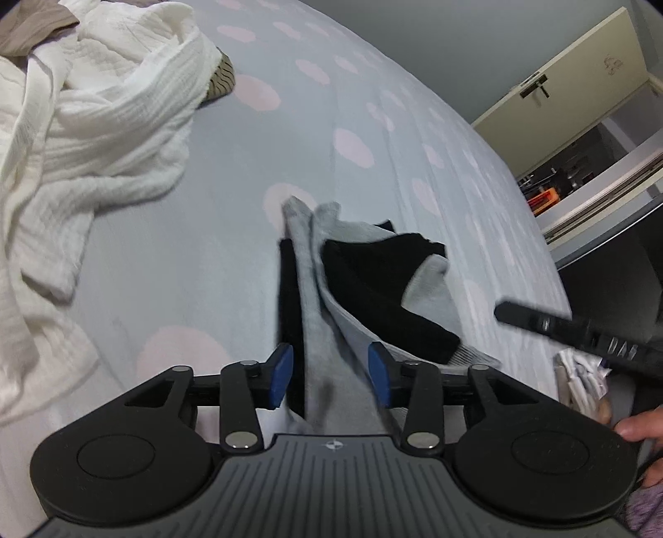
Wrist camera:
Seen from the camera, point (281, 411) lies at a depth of 17.3cm.
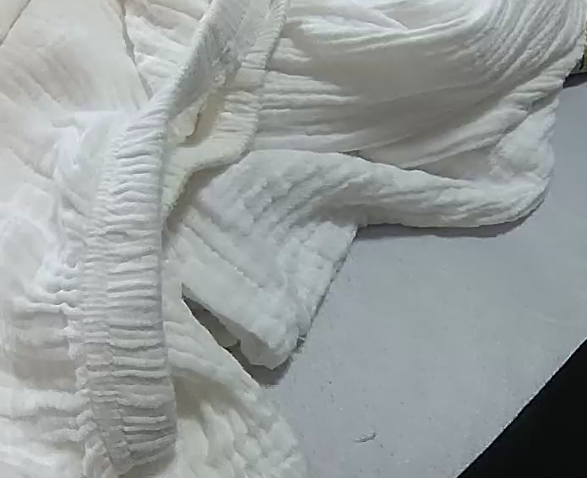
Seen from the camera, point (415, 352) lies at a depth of 18.7cm.
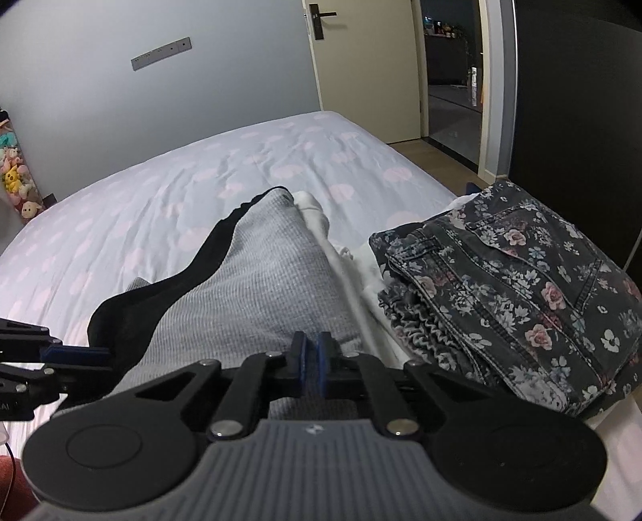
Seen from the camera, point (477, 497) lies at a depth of 3.3cm.
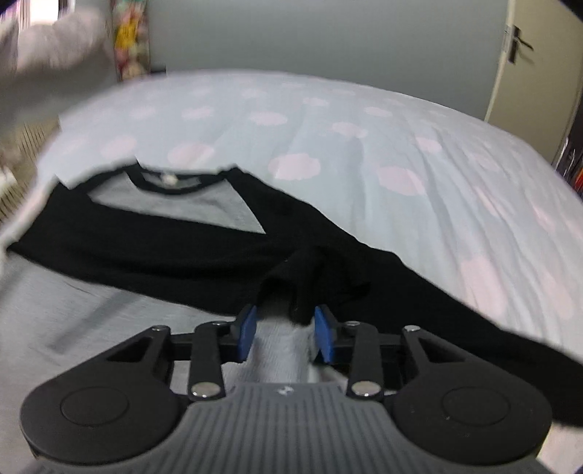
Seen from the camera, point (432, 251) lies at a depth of 23.9cm.
